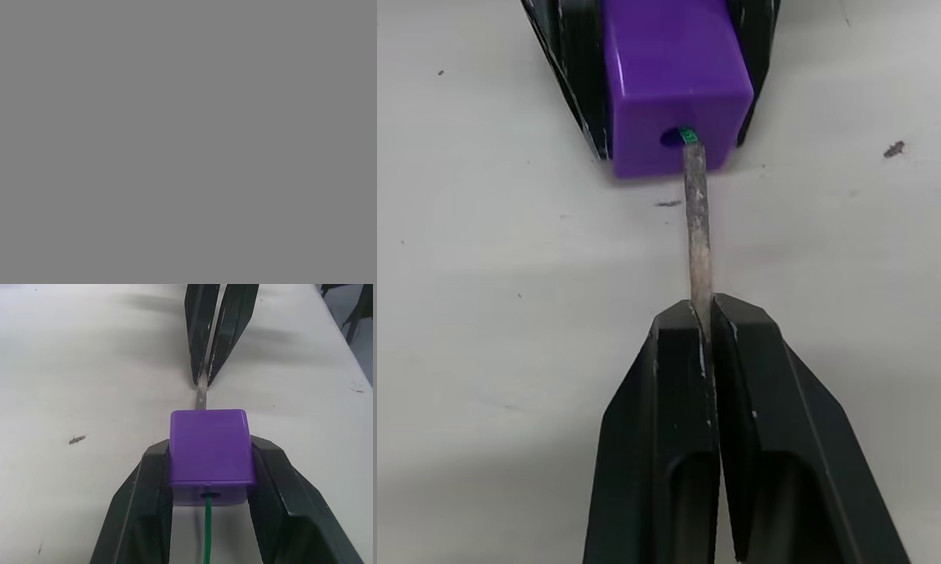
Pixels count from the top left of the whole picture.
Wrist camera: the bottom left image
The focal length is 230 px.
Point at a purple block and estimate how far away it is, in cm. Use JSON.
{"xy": [211, 449], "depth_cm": 7.9}
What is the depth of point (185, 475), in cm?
7.4
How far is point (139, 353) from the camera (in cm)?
13.5
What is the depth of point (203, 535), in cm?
8.5
